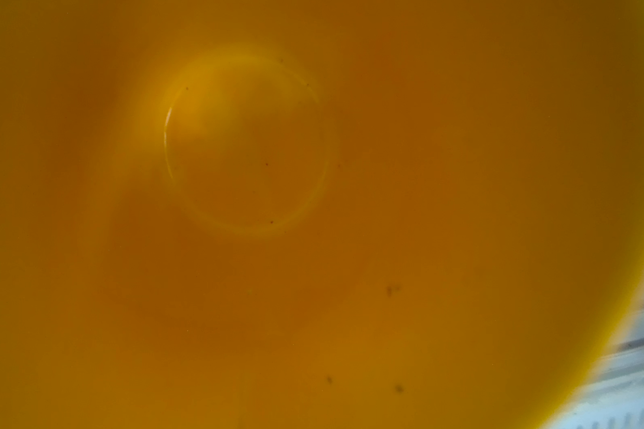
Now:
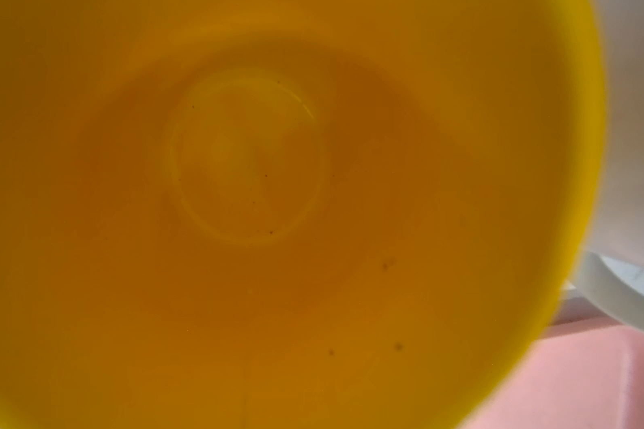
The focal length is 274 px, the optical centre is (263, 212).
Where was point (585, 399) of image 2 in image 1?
out of view
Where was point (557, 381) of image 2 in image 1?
out of view
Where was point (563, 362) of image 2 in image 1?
out of view
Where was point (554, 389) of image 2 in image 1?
out of view
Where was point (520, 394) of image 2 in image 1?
out of view
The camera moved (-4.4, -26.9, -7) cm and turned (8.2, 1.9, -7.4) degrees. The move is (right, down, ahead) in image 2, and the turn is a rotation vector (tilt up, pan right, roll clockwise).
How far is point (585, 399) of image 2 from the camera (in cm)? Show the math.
Same point in image 1: out of view, so can't triangulate
Depth by eye ≈ 16.4 cm
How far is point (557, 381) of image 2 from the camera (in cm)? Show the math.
Same point in image 1: out of view, so can't triangulate
Depth by eye ≈ 16.1 cm
